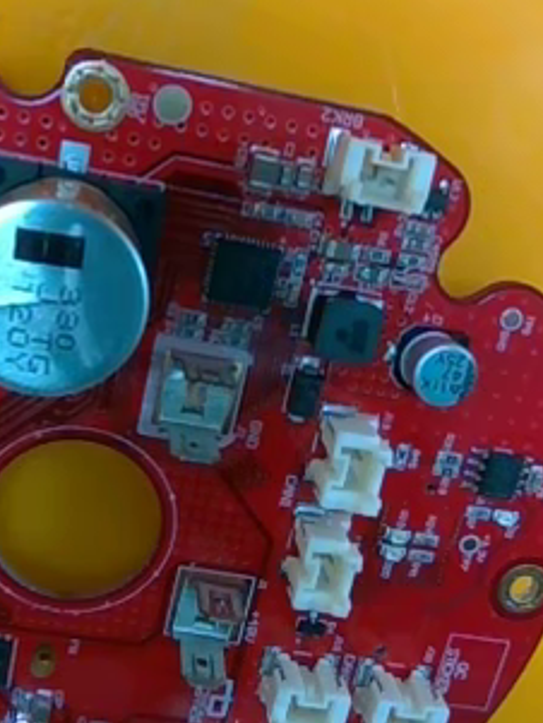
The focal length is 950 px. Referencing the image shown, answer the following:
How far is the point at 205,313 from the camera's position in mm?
91

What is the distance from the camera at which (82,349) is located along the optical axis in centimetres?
7.3

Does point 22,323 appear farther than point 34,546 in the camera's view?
No

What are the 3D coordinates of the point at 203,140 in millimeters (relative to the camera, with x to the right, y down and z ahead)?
(-6, -20, 87)

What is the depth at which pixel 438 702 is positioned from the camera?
0.102 m

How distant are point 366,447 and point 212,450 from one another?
15 millimetres

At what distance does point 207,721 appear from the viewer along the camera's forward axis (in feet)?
0.344

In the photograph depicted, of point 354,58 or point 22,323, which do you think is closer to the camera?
point 22,323

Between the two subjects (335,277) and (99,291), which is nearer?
(99,291)

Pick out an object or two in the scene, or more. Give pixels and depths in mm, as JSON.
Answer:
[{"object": "board", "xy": [241, 414], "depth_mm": 95}]

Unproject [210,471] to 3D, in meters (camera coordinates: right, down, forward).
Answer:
(-0.006, 0.011, 0.096)

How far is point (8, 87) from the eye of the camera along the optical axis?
0.086 meters

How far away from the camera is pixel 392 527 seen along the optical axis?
3.98 inches

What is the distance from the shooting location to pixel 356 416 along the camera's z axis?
95mm

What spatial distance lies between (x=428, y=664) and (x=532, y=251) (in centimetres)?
4.8

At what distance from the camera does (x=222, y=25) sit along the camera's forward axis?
0.298ft

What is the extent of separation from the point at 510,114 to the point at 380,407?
3.5 centimetres
